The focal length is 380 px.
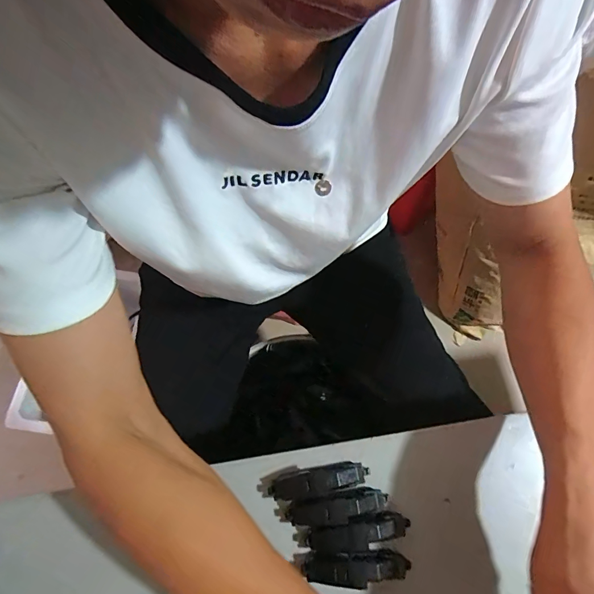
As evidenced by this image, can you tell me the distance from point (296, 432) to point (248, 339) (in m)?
0.14

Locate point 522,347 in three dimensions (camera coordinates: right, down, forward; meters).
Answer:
(0.186, 0.042, 0.313)

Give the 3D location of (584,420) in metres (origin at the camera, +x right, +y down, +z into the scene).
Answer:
(0.196, 0.084, 0.258)

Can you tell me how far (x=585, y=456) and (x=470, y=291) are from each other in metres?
0.63

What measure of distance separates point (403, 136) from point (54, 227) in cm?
21.6

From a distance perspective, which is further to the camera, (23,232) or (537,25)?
(537,25)

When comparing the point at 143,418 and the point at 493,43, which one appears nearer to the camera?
the point at 493,43

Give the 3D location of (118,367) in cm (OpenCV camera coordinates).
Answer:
(-11.4, 4.5, 24.2)

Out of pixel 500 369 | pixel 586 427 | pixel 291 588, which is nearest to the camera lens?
pixel 291 588

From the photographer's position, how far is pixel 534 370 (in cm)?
29.7

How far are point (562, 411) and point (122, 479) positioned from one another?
29.4cm

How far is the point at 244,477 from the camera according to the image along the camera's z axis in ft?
1.03

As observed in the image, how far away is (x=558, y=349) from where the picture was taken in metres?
0.28

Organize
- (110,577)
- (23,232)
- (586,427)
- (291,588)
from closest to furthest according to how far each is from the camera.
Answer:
(23,232), (291,588), (586,427), (110,577)

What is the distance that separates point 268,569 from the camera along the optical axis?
0.768 ft

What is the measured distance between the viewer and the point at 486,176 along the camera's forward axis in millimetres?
285

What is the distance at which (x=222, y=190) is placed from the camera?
26.7 cm

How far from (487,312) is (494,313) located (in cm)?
1.4

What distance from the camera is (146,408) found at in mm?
260

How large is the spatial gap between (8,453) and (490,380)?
42.90 inches

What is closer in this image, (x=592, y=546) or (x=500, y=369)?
(x=592, y=546)

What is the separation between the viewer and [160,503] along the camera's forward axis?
0.764 feet

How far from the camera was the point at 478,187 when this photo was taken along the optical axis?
0.986 ft
